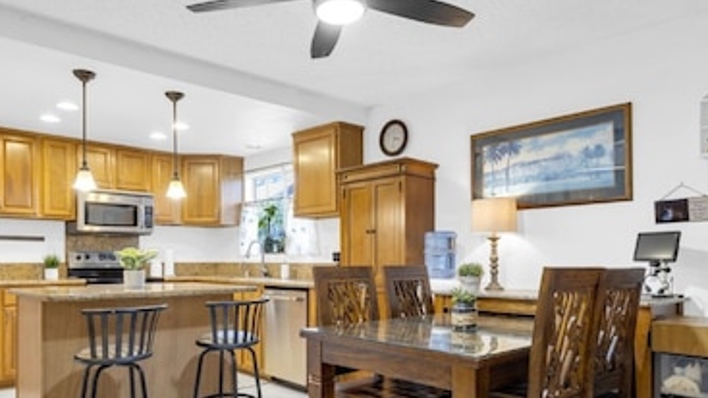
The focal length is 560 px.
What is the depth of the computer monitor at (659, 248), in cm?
301.8
